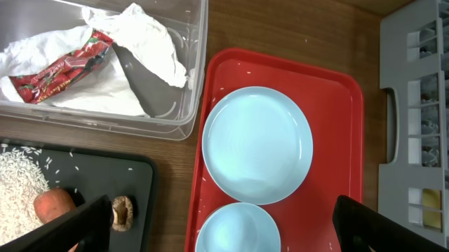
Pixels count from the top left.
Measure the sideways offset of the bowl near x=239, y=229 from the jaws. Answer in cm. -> right by 2.2 cm
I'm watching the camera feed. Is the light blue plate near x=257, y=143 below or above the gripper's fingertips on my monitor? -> above
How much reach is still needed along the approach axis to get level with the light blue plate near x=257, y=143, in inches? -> approx. 9.9 in
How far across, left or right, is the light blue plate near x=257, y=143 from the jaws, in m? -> right by 0.054 m
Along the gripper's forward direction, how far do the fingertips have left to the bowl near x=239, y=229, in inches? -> approx. 6.6 in
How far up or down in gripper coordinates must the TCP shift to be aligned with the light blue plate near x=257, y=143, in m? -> down by 0.116 m
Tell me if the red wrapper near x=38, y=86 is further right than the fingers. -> no
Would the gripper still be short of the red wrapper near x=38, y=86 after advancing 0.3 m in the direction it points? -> no
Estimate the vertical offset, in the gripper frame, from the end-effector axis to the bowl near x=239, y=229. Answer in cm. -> down by 21.8 cm
